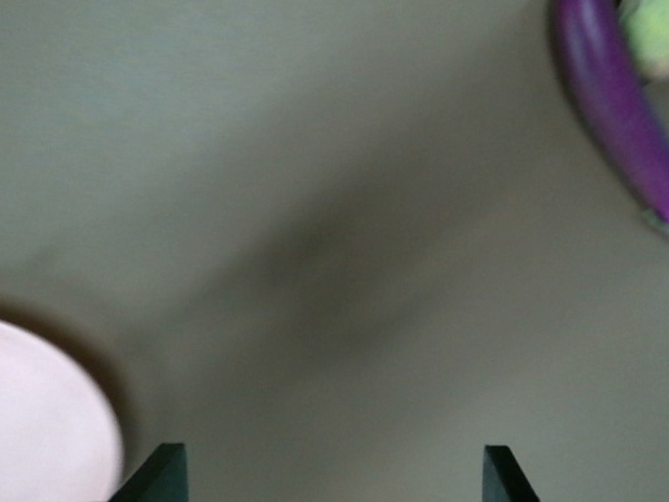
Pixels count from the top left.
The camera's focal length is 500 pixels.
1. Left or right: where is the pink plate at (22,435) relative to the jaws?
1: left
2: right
1: left
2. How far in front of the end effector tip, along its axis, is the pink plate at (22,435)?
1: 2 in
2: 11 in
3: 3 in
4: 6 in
4: 6 in
